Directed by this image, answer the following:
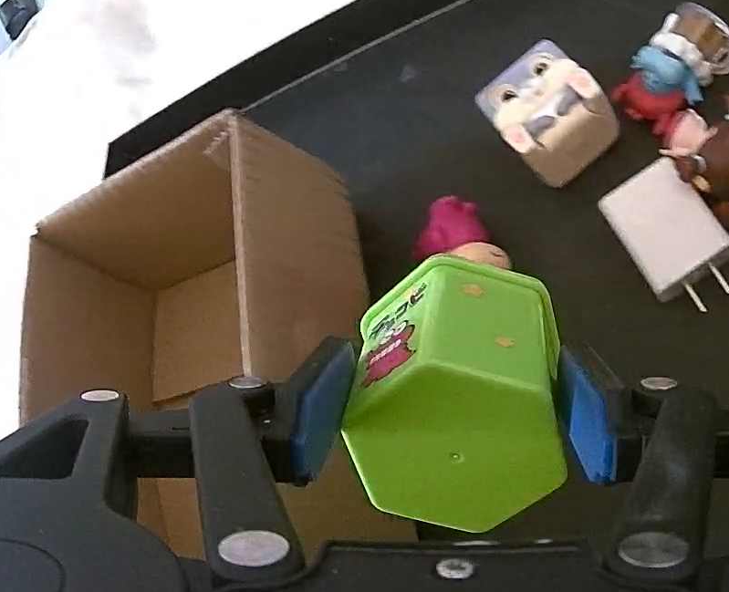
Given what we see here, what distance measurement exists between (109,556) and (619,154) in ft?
0.89

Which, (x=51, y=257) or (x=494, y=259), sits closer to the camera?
(x=494, y=259)

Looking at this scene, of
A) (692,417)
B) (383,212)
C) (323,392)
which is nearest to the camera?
(692,417)

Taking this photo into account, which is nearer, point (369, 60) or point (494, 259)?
point (494, 259)

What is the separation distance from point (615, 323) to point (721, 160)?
0.08 meters

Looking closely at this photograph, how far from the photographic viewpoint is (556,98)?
0.26 meters

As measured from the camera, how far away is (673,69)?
0.818 ft

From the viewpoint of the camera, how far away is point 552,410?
116 millimetres

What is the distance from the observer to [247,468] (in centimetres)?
7.8

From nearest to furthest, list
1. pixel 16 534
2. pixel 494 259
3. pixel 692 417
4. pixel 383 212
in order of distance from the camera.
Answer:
pixel 16 534 → pixel 692 417 → pixel 494 259 → pixel 383 212

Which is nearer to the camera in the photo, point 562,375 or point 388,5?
point 562,375

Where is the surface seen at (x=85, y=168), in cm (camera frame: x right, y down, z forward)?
(-22.8, -9.5, 51.1)

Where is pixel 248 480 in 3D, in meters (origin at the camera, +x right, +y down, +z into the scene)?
(-0.013, 0.021, 0.075)

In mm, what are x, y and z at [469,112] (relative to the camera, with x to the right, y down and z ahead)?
(52, -91, 325)

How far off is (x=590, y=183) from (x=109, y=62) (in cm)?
44.3

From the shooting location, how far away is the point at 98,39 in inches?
22.17

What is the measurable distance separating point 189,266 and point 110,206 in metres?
0.07

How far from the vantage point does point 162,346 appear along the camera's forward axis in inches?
15.03

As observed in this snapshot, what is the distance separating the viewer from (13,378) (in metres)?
0.48

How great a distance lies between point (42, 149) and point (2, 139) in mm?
99

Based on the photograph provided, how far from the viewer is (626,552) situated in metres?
0.06

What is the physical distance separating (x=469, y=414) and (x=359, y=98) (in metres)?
0.28

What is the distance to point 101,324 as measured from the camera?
14.14 inches
